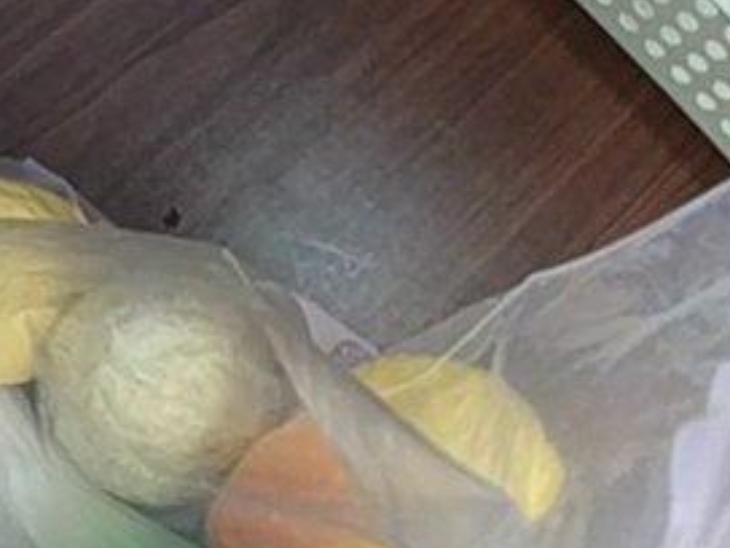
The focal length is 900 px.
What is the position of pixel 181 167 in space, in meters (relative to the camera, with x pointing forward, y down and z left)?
(0.331, -0.039, 0.069)

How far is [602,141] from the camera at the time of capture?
35.6cm

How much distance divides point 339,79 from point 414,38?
0.116 feet

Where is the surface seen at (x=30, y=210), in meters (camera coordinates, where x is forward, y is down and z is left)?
(0.262, -0.018, 0.102)

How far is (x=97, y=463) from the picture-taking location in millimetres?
213

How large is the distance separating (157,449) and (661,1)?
23.9 centimetres

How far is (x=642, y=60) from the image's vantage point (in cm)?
35.4

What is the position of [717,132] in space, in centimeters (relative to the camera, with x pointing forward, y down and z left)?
(35.1, -5.7, -14.6)

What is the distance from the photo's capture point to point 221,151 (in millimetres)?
334

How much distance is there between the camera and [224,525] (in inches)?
8.22

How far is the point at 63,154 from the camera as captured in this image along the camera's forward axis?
0.33m

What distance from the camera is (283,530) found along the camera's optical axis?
0.20 m

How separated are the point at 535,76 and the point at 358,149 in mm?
80

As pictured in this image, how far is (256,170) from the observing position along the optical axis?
33.5 centimetres

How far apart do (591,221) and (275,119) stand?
0.429ft

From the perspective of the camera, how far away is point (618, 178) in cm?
35.5
